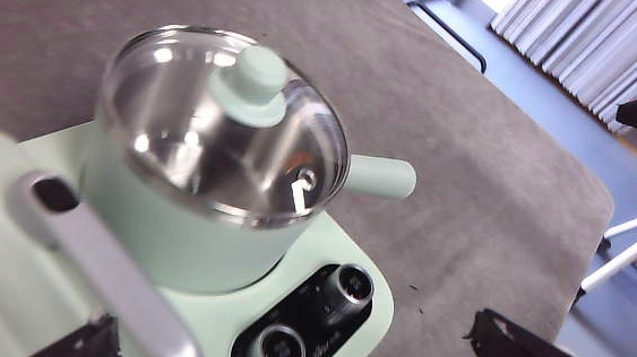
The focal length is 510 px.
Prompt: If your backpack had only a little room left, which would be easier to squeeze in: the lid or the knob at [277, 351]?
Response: the knob

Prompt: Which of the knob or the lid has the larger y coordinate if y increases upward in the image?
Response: the lid

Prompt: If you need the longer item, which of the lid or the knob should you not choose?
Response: the knob

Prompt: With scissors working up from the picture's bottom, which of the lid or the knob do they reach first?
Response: the knob

